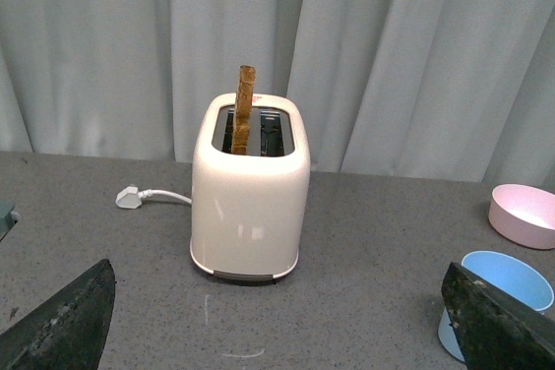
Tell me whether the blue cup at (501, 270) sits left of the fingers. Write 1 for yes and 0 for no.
0

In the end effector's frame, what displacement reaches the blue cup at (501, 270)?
right: 264 mm / down: 198 mm / forward: 238 mm

